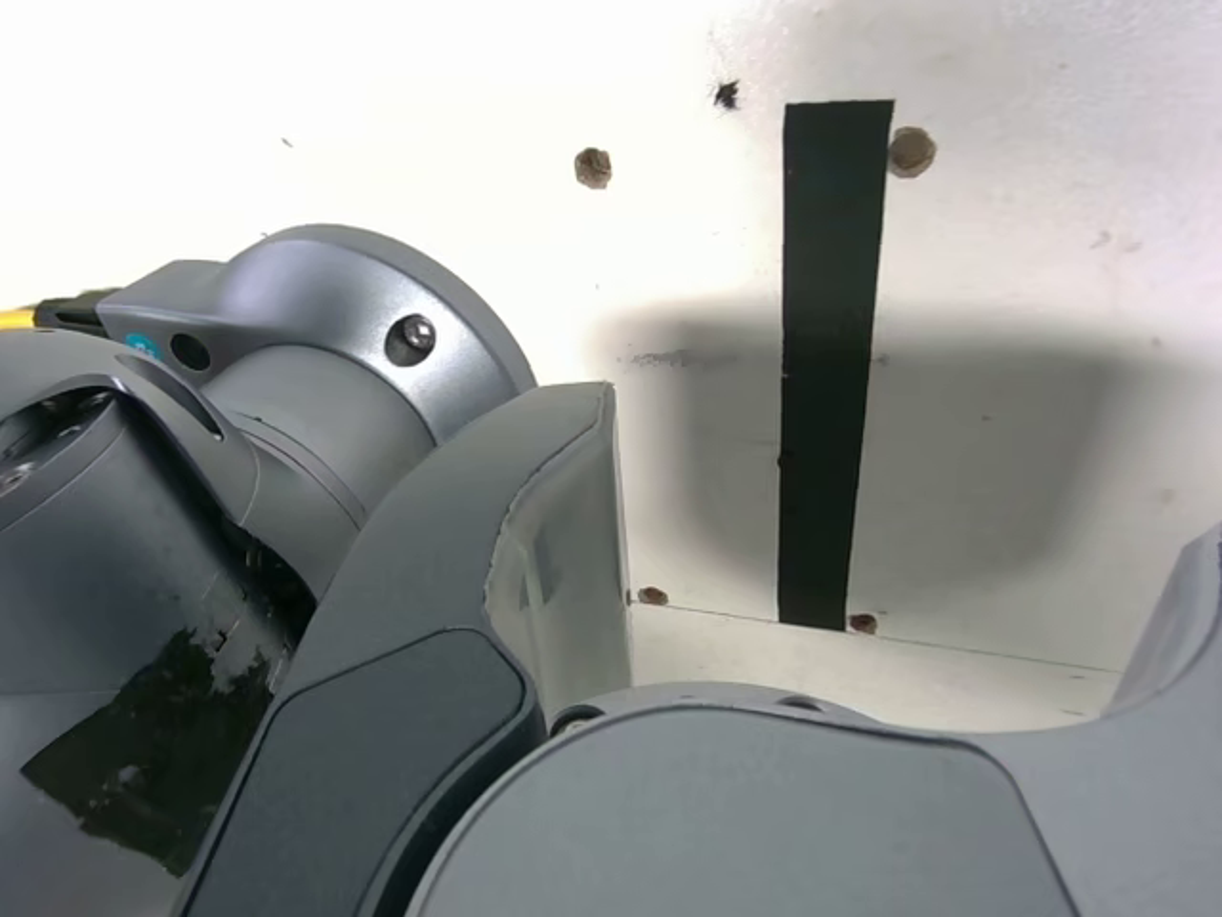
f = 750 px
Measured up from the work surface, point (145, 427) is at 86 mm.
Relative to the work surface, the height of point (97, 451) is 94 mm.
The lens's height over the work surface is 159 mm.
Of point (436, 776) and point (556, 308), point (556, 308) is lower.
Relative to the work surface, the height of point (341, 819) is 137 mm.
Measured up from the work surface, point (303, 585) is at 78 mm.
